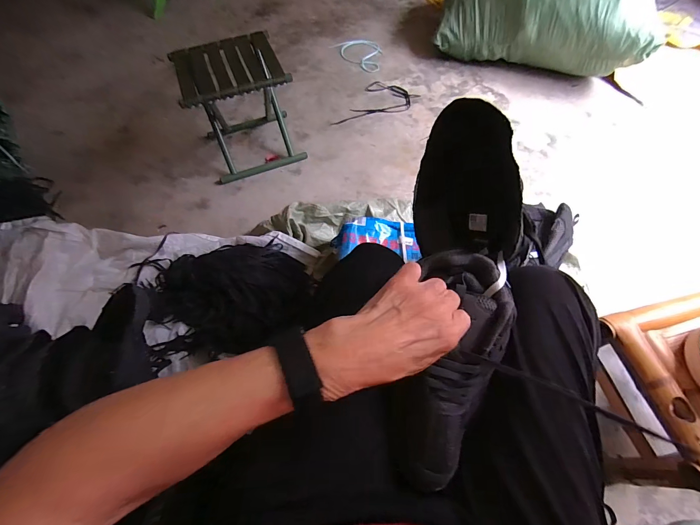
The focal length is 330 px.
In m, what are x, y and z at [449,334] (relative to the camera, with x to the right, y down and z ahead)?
(0.083, 0.060, 0.272)

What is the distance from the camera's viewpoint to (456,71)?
4.634 feet

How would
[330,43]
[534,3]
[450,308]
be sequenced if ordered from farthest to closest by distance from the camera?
[330,43] > [534,3] > [450,308]

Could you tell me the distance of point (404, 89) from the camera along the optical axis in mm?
1358

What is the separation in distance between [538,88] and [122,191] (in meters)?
1.67

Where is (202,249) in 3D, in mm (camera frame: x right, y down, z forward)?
(-420, -37, 936)

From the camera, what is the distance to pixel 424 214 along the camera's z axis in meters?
0.52

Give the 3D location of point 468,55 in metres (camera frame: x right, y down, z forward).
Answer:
(0.497, -0.866, 1.370)

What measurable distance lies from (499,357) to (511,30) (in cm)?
140.0

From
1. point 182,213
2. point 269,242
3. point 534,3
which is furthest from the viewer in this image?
point 534,3

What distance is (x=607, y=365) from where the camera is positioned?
656 mm

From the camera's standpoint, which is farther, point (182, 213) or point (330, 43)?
point (330, 43)

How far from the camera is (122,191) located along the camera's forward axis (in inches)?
47.12

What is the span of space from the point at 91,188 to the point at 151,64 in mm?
842

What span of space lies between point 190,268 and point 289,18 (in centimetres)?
144.7

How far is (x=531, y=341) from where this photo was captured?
363 mm

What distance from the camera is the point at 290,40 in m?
1.55

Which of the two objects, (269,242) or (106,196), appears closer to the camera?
(269,242)

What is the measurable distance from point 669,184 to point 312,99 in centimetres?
133.7

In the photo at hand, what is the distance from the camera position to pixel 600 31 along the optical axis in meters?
1.14

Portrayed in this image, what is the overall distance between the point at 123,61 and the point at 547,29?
1935 mm

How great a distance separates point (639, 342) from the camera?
555mm

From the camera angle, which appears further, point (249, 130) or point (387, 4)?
point (387, 4)
